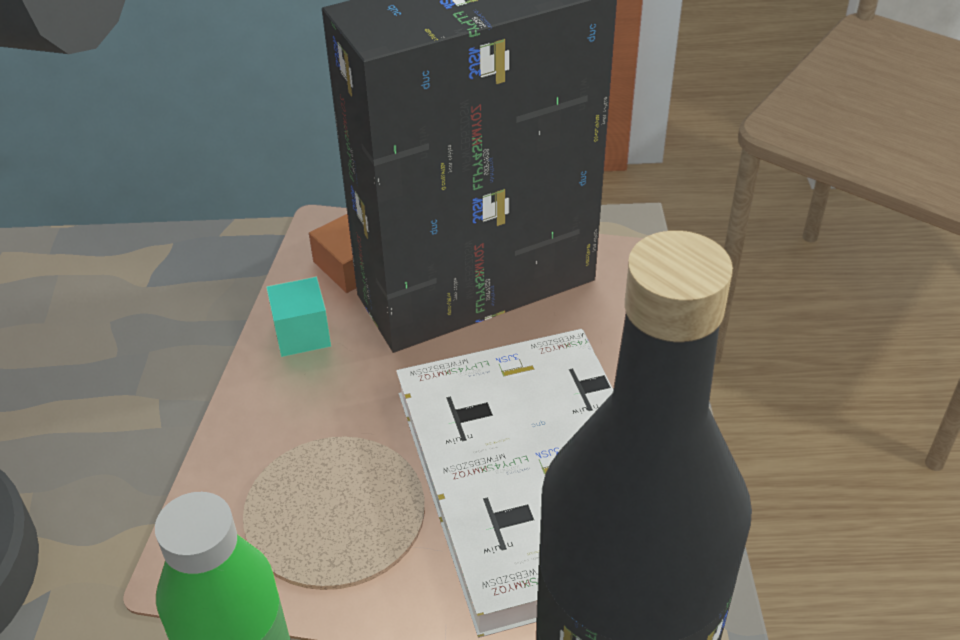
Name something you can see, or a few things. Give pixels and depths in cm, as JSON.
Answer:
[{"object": "box", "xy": [469, 153], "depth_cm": 64.4}, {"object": "bottle", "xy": [213, 576], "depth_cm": 45.4}]

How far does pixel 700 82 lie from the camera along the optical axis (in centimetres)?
249.3

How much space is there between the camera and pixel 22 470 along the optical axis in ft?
2.184

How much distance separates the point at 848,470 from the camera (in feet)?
5.704

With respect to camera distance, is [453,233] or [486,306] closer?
[453,233]

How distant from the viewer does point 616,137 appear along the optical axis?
221.1 cm

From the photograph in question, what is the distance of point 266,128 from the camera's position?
3.815 feet

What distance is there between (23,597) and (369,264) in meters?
0.269

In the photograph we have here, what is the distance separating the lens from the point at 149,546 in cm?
62.4

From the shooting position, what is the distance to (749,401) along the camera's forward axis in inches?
72.43

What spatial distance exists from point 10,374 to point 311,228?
0.731ft

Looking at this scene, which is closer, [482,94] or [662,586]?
[662,586]

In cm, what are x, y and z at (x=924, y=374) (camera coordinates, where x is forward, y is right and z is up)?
(187.6, 73.1, -9.0)

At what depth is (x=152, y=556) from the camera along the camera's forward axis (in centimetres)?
61.9

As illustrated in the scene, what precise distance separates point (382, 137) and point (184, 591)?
0.870 feet

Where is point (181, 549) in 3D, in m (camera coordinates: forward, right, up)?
(0.440, -0.115, -0.089)

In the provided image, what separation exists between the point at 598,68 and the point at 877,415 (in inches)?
52.38

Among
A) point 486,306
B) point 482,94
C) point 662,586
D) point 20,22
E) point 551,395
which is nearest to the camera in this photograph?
point 662,586
